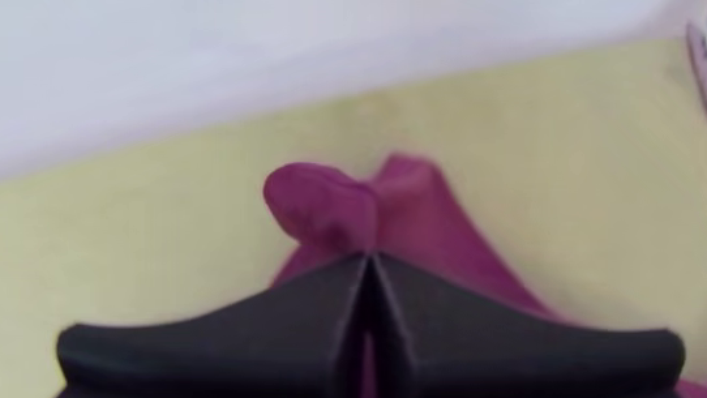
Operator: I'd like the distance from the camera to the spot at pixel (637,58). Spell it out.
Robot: thirty-three centimetres
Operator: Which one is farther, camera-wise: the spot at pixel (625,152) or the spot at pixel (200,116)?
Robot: the spot at pixel (200,116)
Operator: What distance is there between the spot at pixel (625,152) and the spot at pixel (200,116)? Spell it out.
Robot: thirty-two centimetres
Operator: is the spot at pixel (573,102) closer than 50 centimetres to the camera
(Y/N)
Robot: Y
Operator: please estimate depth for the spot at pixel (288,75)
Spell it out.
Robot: thirty-four centimetres
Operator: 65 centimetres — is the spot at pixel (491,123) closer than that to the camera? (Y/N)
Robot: Y
